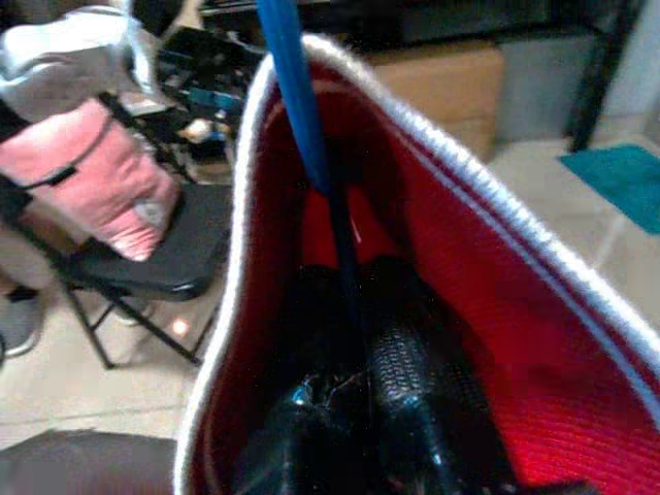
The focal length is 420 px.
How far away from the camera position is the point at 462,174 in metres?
0.06

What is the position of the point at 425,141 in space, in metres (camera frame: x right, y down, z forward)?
(0.014, -0.015, 0.061)

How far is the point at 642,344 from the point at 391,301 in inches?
1.31

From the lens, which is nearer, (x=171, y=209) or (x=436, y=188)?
(x=436, y=188)

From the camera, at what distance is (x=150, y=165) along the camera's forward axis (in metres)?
0.91

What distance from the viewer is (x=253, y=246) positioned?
6.5cm

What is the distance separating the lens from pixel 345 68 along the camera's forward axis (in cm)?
6.2

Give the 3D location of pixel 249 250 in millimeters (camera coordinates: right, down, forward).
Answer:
(-12, 1, 64)

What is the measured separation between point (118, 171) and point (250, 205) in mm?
894

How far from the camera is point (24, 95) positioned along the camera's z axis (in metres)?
0.28

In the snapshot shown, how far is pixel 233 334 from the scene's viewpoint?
62 millimetres

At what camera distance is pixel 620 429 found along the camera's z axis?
0.204 feet

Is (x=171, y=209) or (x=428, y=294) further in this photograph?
(x=171, y=209)

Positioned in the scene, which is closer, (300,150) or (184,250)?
(300,150)

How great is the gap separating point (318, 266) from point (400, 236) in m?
0.02

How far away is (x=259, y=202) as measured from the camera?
0.07 m

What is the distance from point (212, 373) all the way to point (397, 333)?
28mm

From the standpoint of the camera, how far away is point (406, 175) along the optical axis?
0.227 feet

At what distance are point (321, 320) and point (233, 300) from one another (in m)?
0.01

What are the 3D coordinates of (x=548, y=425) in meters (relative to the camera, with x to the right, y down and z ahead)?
(0.037, 0.031, 0.071)
